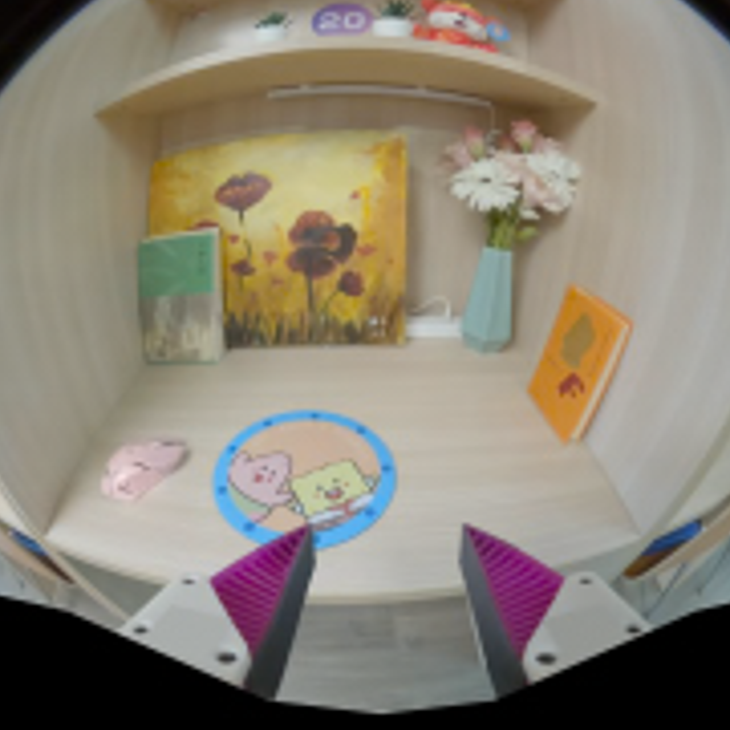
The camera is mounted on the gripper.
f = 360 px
The depth of the spot at pixel (148, 464) is 356 mm.
The depth of the spot at pixel (172, 419) is 472 mm.
The depth of the spot at pixel (626, 561) is 325 mm.
The depth of the spot at pixel (253, 545) is 309 mm.
The depth of the spot at pixel (156, 221) is 559 mm.
The depth of the spot at pixel (350, 618) is 878 mm.
Looking through the camera, the spot at pixel (383, 553) is about 308 mm away.
